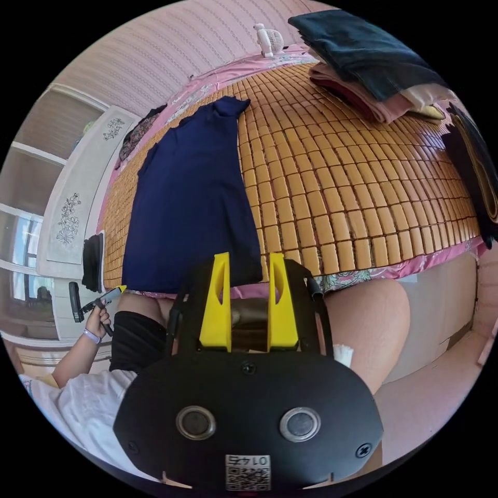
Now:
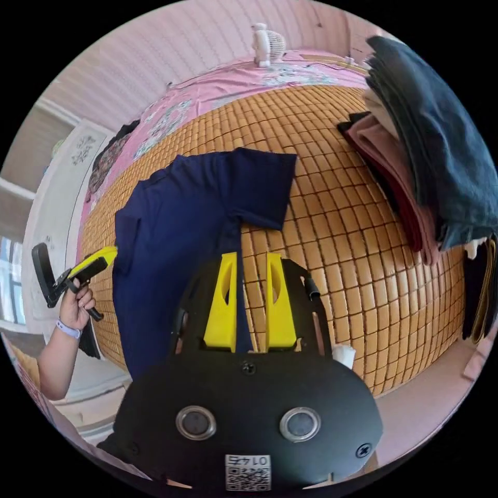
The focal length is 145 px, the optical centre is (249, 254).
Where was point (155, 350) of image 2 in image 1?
[154, 230]
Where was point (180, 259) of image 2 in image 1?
[196, 150]
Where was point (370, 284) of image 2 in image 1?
[333, 133]
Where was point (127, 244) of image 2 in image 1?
[155, 163]
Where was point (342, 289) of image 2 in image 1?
[310, 136]
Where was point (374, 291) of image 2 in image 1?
[339, 137]
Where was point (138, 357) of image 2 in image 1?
[136, 252]
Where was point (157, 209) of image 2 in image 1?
[184, 136]
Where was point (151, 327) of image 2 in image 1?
[158, 209]
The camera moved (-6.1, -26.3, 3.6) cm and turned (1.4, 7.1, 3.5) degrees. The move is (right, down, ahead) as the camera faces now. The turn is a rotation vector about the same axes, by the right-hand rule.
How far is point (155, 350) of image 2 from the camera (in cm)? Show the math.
Same point in image 1: (154, 230)
Lens distortion: too large to triangulate
Depth: about 25.4 cm
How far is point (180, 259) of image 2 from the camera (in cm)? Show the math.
Same point in image 1: (196, 150)
Lens distortion: too large to triangulate
Depth: about 26.0 cm
